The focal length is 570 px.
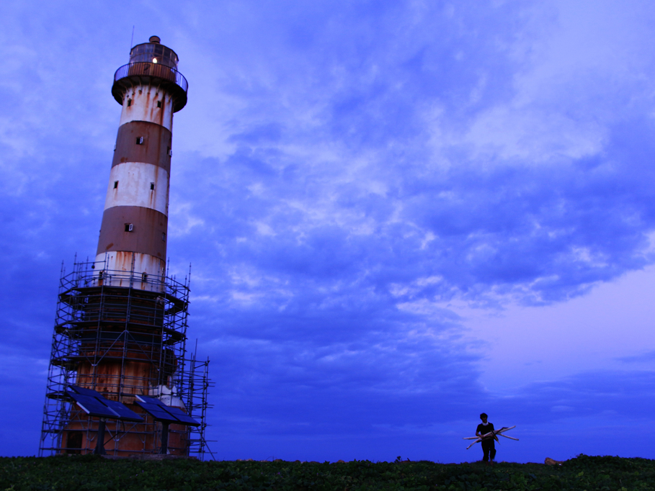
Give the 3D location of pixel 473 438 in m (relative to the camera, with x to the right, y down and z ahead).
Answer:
(5.27, 6.97, 20.70)

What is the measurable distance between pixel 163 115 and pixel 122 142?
4.03 m

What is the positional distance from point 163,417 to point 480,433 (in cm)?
1680

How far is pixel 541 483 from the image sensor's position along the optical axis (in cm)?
1573

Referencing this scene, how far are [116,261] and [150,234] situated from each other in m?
3.07

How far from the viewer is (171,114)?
45.9m

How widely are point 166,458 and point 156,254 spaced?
18304 millimetres

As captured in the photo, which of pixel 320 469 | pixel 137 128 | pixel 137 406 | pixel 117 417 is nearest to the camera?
pixel 320 469

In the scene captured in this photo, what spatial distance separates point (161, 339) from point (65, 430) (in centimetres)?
806

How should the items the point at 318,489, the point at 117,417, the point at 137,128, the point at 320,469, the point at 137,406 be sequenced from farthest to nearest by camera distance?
the point at 137,128, the point at 137,406, the point at 117,417, the point at 320,469, the point at 318,489

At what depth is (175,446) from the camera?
37827 mm

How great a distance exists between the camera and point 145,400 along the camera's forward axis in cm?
3182

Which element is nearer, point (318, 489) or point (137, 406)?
point (318, 489)

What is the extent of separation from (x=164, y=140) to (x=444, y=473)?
1387 inches

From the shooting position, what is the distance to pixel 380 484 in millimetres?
15730

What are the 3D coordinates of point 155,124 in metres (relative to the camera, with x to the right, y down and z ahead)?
(-13.35, -9.36, 43.94)

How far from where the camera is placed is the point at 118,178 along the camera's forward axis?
41900 millimetres

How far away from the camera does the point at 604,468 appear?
21.8 meters

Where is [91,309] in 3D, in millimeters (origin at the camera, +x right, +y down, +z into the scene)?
(-16147, 4349, 38637)

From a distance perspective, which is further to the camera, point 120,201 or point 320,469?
point 120,201

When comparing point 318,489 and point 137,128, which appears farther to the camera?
point 137,128

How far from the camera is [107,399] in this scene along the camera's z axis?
29608 mm

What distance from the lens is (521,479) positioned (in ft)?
50.4
